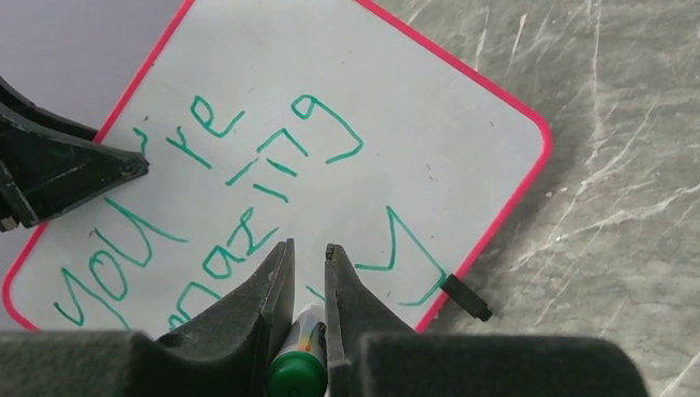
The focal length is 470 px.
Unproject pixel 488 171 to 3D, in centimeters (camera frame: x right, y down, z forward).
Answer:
(9.6, -1.9, 32.9)

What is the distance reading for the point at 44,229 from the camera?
1.121 feet

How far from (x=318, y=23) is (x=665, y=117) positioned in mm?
237

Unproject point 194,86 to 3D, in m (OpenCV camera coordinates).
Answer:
(-0.114, -0.082, 0.335)

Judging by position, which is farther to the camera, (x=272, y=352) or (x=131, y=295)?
(x=131, y=295)

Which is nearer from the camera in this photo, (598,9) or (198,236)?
(198,236)

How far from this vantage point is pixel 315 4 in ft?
1.079

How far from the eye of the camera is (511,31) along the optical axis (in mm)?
436

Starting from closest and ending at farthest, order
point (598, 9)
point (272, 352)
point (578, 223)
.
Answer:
point (272, 352) → point (578, 223) → point (598, 9)

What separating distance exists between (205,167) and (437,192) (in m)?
0.169

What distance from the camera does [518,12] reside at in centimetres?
44.2

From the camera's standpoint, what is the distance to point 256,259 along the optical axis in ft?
1.111

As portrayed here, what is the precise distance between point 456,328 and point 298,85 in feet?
0.684

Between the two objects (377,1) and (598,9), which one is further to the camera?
(377,1)

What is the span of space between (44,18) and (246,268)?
557 mm

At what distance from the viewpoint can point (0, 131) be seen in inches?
10.84

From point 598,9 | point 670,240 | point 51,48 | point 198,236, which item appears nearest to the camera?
point 670,240

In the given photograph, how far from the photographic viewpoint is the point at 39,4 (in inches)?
24.81

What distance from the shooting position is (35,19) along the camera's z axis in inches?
24.74

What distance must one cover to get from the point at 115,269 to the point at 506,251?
11.41 inches

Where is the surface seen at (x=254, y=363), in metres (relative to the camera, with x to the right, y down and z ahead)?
(-0.015, 0.026, 0.073)

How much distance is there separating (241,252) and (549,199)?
0.224 m

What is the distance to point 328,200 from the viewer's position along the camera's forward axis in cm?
33.5
